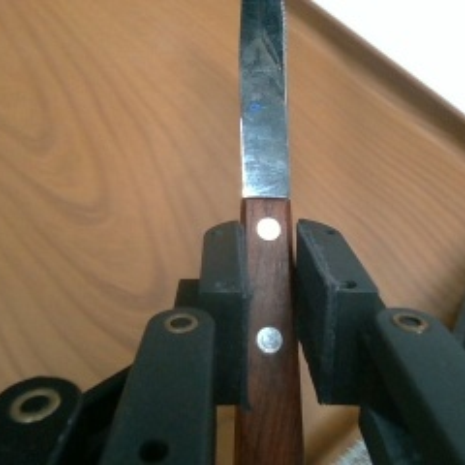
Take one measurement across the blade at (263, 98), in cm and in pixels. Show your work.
Real span ~ 1.2 cm
Edges: (241, 98), (285, 98)
Span in pixels = 285 - 241 = 44 px
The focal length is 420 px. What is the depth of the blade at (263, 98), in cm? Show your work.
Distance = focal length * real span / span in pixels = 420 * 1.2 / 44 = 11.5 cm
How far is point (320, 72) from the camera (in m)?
0.202
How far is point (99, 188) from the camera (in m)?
0.186
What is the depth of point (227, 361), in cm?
7.5
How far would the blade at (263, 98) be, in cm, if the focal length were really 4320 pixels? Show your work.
Distance = focal length * real span / span in pixels = 4320 * 1.2 / 44 = 117.8 cm
